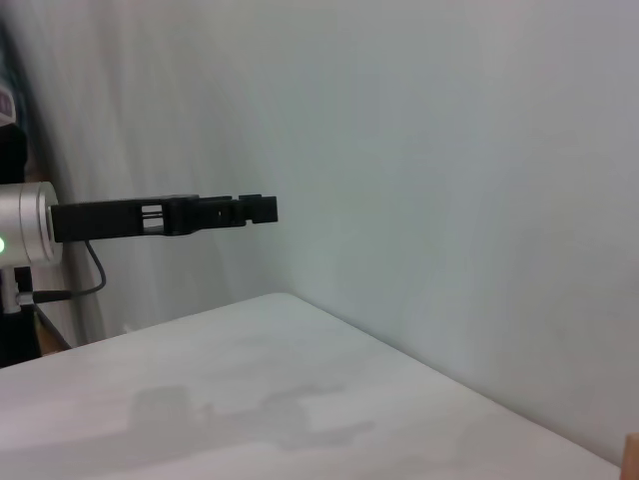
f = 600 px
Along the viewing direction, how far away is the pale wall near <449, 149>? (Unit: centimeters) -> approx. 53.7 cm
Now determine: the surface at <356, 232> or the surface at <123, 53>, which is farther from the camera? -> the surface at <123, 53>
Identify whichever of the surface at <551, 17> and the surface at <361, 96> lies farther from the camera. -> the surface at <361, 96>
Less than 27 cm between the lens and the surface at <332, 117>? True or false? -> false
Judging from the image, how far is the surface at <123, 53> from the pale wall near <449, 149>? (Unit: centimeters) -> approx. 74.3 cm
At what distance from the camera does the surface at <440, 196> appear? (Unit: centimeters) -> approx. 56.0 cm
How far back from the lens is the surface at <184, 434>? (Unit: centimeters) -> approx. 54.7 cm
